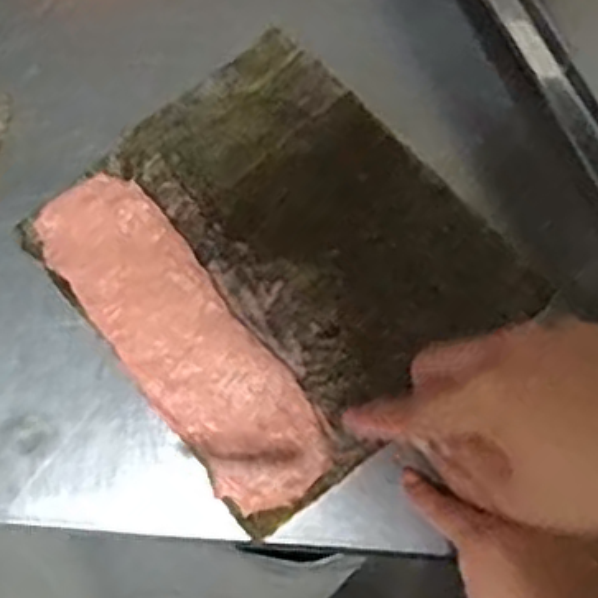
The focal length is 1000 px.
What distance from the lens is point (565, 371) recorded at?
351mm

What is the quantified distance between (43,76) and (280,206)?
5.76 inches

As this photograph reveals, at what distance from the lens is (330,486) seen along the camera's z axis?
469 mm

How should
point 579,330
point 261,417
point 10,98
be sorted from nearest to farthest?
point 579,330, point 261,417, point 10,98

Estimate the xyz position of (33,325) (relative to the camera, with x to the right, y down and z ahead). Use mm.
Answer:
(-129, 13, 475)

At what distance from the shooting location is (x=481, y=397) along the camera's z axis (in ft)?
1.149

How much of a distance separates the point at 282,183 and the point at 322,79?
62mm

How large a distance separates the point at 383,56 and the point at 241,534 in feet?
0.867

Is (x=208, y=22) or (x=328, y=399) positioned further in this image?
(x=208, y=22)

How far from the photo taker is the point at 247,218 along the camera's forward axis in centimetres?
51.0

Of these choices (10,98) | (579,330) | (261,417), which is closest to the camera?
(579,330)

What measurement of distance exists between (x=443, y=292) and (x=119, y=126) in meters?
0.188

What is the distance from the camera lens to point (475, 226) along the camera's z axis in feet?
1.648

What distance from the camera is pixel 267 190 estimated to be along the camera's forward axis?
20.38 inches

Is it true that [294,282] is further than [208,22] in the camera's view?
No

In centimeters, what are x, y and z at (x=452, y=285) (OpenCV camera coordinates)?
(7.3, -0.6, 49.6)

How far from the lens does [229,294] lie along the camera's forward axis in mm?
493

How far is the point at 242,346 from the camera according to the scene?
474 millimetres

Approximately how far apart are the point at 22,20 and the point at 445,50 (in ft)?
0.751

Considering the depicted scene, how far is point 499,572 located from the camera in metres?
0.398

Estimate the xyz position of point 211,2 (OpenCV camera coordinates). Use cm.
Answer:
(-4.9, -16.4, 55.6)

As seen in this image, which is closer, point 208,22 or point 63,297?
point 63,297

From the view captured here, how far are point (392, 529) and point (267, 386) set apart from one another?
88 millimetres
